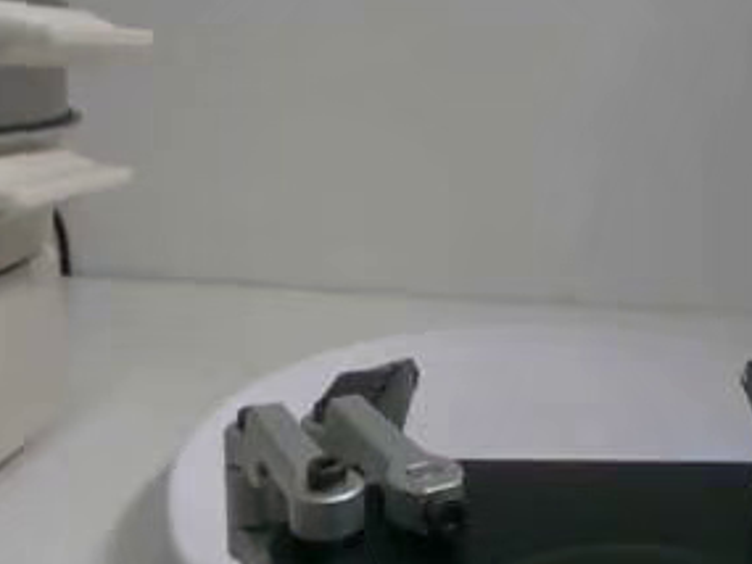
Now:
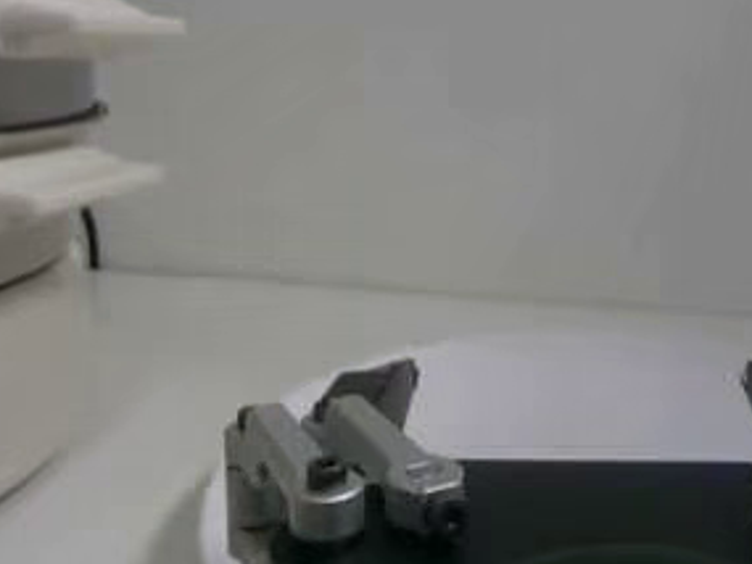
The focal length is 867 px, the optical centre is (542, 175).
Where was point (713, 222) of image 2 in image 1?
[665, 221]
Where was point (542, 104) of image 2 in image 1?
[500, 109]
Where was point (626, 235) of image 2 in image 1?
[582, 235]
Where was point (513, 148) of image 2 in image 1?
[472, 152]
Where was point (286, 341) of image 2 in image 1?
[253, 338]
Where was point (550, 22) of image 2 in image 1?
[506, 31]
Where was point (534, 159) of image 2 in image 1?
[493, 162]
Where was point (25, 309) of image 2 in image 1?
[1, 302]
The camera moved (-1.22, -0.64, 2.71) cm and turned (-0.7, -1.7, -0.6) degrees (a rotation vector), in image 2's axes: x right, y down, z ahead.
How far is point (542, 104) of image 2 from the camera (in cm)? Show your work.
In image 1: (500, 109)
Lens distortion: small
Corrected for the turn = (500, 109) rotated by (0.7, 1.7, 0.6) degrees = (526, 98)
Disparity in x = 526 - 542 = -16 px
Pixels from centre = 526 - 542 = -16 px
Depth = (focal length * move right - pixels from centre * move ahead) / disparity = (867 * (-1.22) - (-16) * 2.71) / (-16) = (-1057.74 - (-43.36)) / (-16) = -1014.38 / (-16) = 63.4 cm
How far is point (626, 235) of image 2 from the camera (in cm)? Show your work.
In image 1: (582, 235)
Lens distortion: small
Corrected for the turn = (582, 235) rotated by (0.7, 1.7, 0.6) degrees = (607, 225)
Disparity in x = 607 - 626 = -19 px
Pixels from centre = 607 - 542 = 65 px
Depth = (focal length * move right - pixels from centre * move ahead) / disparity = (867 * (-1.22) - 65 * 2.71) / (-19) = (-1057.74 - 176.15) / (-19) = -1233.89 / (-19) = 64.9 cm
